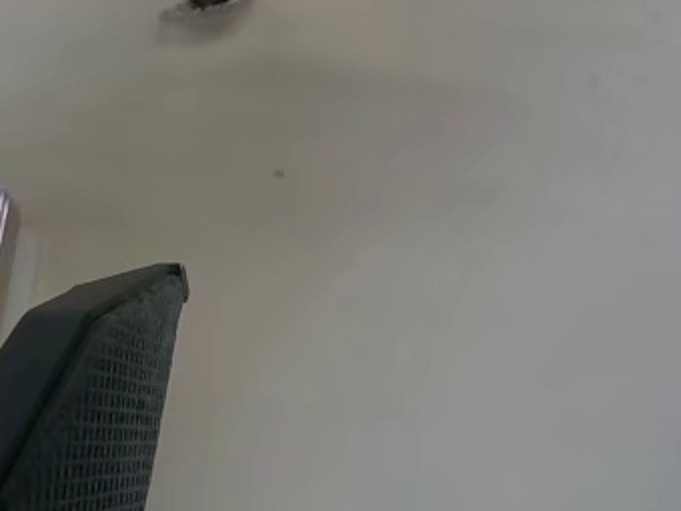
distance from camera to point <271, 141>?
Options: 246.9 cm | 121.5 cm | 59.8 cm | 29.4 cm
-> 29.4 cm
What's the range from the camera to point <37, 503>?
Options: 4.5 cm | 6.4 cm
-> 6.4 cm
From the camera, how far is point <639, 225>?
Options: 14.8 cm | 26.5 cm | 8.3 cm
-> 26.5 cm
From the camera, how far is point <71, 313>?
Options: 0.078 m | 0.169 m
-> 0.078 m
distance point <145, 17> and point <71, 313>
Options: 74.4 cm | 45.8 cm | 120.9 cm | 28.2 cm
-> 28.2 cm
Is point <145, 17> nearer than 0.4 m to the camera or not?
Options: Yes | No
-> Yes
